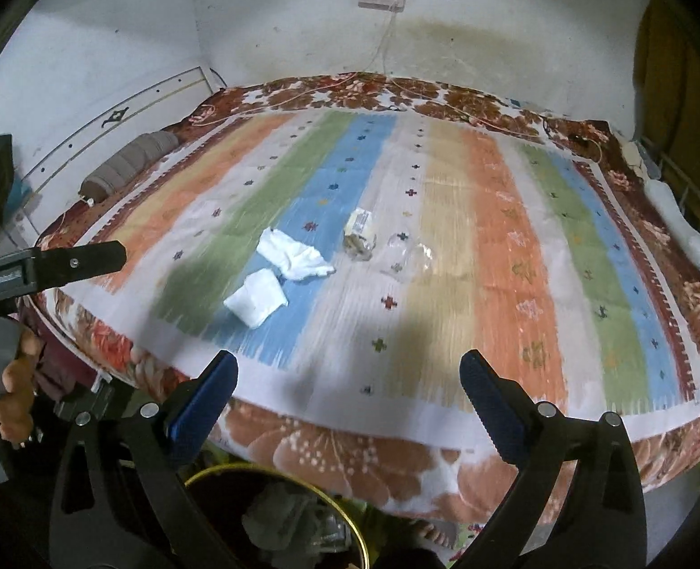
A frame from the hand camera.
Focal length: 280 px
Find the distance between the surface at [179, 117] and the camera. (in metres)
0.934
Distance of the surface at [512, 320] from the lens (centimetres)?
29.9
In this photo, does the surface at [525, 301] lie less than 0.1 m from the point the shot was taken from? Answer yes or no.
no
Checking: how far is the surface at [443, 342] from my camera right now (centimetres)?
28.7
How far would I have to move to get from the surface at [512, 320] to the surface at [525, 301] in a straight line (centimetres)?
4.2
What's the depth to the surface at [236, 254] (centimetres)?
38.5
